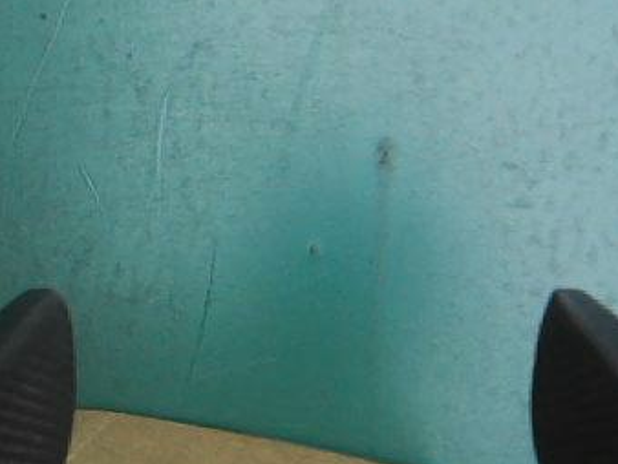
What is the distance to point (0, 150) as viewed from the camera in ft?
0.946

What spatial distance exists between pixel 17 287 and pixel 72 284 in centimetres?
1.8

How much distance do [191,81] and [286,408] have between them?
10.7 cm

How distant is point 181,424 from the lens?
0.291m

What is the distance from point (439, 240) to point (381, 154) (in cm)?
3.2

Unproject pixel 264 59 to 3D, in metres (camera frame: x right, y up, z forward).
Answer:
(-0.014, 0.055, 0.283)

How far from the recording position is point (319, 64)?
28.3 cm

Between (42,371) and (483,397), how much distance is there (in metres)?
0.199

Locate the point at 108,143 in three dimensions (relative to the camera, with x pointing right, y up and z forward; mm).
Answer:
(-64, 28, 287)

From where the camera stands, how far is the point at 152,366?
291 mm

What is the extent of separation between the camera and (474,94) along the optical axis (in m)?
0.282

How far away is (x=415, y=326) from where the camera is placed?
0.287 metres

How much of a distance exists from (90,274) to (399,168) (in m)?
0.103

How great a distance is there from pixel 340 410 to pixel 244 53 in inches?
4.54

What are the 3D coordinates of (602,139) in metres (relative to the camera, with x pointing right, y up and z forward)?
(0.091, 0.029, 0.281)

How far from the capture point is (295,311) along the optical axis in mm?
288

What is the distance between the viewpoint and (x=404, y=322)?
0.942 ft

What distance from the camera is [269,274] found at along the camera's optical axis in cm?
28.8

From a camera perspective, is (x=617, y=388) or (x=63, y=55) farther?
(x=63, y=55)

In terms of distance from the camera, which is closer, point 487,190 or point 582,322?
point 582,322
